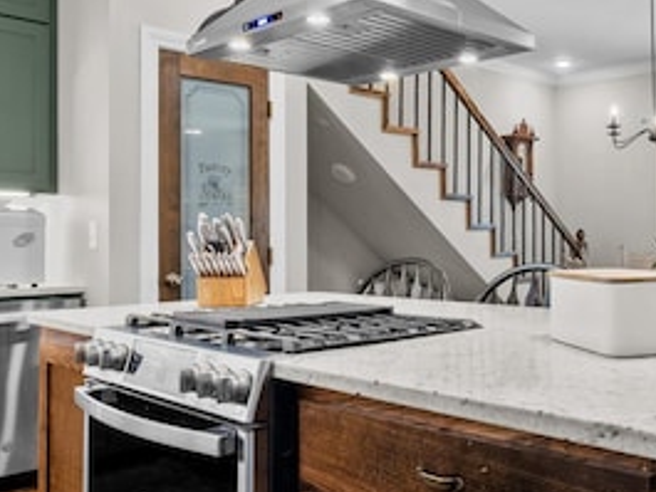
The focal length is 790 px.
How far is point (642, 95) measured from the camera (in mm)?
7246

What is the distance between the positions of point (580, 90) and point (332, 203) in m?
3.19

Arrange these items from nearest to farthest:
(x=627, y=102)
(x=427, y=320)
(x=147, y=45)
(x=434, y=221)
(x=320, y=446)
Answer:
1. (x=320, y=446)
2. (x=427, y=320)
3. (x=147, y=45)
4. (x=434, y=221)
5. (x=627, y=102)

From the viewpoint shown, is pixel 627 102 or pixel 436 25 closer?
pixel 436 25

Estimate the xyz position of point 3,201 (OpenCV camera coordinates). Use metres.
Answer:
(-1.61, -0.21, 4.43)

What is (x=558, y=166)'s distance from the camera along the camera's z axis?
801 centimetres

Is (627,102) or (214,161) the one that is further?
(627,102)

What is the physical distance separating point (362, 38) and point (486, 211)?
487cm

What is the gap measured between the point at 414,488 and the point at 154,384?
732 mm

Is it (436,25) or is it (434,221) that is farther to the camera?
(434,221)

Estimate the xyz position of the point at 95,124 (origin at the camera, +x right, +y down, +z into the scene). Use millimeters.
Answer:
(-1089, -574, 4142)

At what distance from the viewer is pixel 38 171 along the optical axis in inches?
173

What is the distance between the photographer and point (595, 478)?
3.04ft

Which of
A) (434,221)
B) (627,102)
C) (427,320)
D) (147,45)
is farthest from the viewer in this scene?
(627,102)

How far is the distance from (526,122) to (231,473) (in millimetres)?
6800

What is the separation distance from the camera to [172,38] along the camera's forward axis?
4229mm

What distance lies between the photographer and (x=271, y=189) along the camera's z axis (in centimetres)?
450

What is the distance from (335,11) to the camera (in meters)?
1.96

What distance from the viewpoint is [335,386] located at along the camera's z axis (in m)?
1.32

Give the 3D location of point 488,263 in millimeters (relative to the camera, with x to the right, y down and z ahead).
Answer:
(1225, 131, 5836)

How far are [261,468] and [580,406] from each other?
69 centimetres

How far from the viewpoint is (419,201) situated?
215 inches

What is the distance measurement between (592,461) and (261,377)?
2.23 ft
